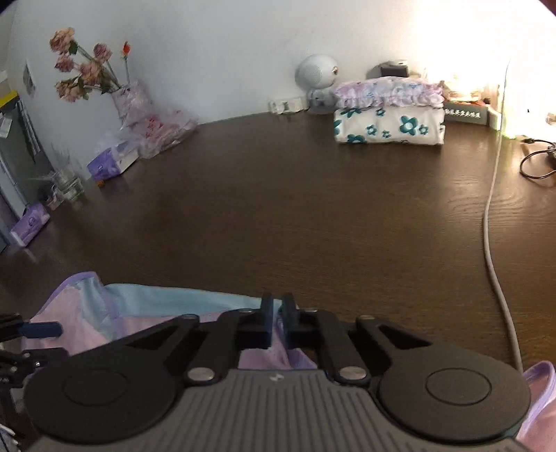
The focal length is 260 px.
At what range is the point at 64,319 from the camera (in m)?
0.23

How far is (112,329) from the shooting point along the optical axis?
0.20 m

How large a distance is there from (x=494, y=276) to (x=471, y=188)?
123 mm

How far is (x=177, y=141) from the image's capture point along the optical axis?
642 mm

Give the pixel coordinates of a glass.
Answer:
(69,180)

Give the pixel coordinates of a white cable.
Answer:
[486, 218]

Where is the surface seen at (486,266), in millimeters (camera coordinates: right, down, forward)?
(164, 23, 156)

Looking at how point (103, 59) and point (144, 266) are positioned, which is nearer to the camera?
point (144, 266)

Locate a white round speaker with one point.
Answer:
(317, 75)

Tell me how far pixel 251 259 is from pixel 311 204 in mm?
89

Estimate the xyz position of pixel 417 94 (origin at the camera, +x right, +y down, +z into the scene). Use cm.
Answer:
(17.8, -18.3, 26.3)

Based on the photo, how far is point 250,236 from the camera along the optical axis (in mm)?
258

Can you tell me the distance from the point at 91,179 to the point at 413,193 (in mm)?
958

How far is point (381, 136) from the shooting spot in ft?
1.06

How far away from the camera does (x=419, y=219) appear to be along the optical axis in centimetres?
21.4

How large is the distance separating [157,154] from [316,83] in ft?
1.47

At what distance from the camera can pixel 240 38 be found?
1.679ft

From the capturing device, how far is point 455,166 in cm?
25.9

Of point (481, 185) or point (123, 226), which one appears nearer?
point (481, 185)

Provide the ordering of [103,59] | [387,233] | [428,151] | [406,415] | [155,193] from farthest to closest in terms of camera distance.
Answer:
[103,59], [155,193], [428,151], [387,233], [406,415]
